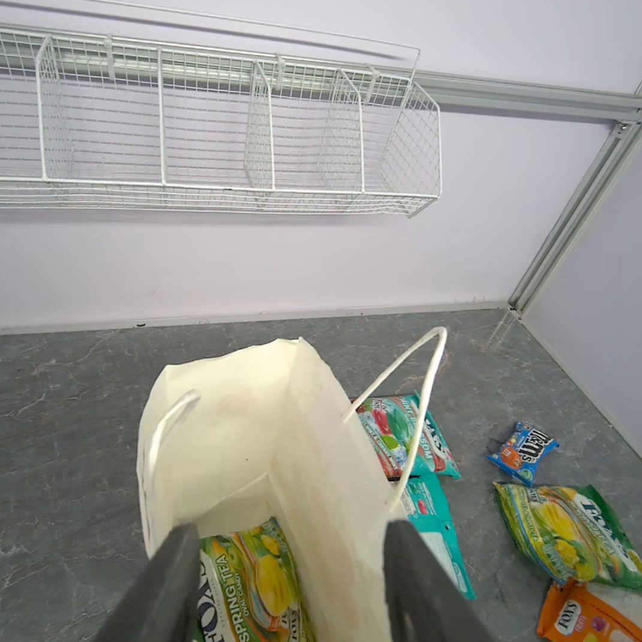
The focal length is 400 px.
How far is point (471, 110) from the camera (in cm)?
62.5
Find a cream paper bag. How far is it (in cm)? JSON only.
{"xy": [256, 447], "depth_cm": 41.6}
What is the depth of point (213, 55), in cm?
46.9
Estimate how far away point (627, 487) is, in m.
0.601
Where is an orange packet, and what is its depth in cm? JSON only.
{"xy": [607, 626], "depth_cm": 43.4}
